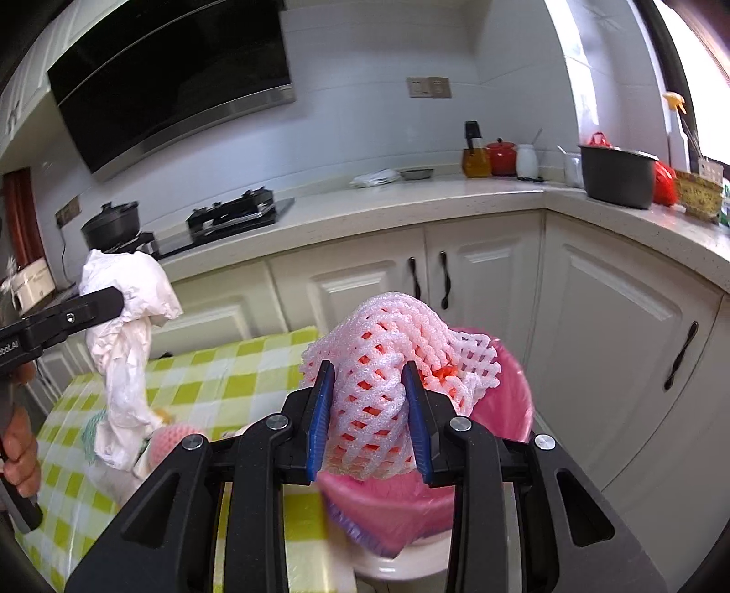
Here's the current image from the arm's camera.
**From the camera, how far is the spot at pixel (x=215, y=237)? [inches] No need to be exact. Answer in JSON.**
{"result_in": 19}

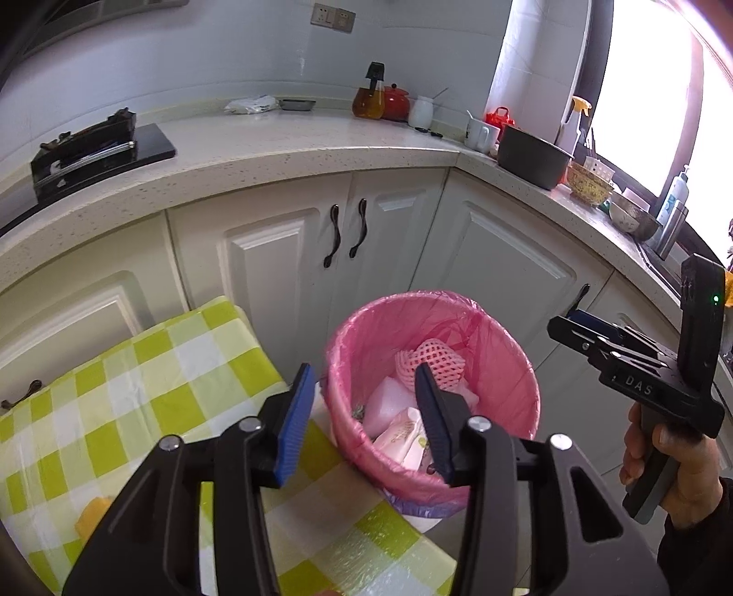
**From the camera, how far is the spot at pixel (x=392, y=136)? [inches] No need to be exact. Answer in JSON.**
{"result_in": 20}

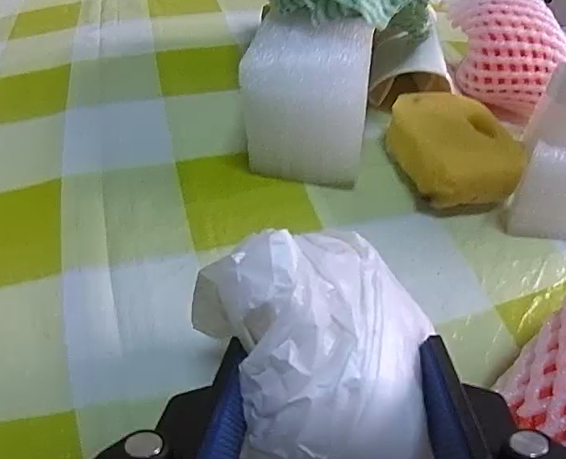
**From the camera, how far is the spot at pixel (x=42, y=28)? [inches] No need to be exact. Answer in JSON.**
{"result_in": 13}

